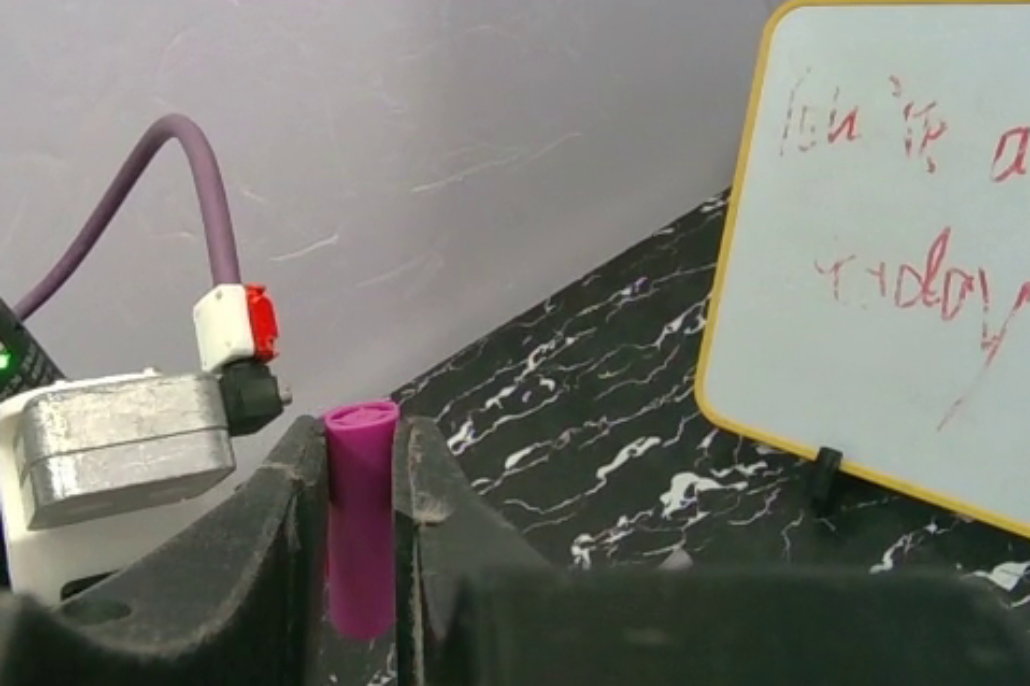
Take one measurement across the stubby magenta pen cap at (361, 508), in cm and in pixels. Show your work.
Physical size ≈ 3.9 cm
Endpoints: (361, 403), (361, 637)
Size in pixels = 637 - 403 = 234 px
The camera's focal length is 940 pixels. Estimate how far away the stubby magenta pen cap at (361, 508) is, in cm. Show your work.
Distance = focal length · physical size / size in pixels = 940 · 3.9 / 234 = 15.7 cm
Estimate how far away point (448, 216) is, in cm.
80.5
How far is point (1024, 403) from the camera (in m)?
0.487
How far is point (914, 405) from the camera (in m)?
0.528
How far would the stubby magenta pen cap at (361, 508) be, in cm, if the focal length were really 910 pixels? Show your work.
Distance = focal length · physical size / size in pixels = 910 · 3.9 / 234 = 15.2 cm
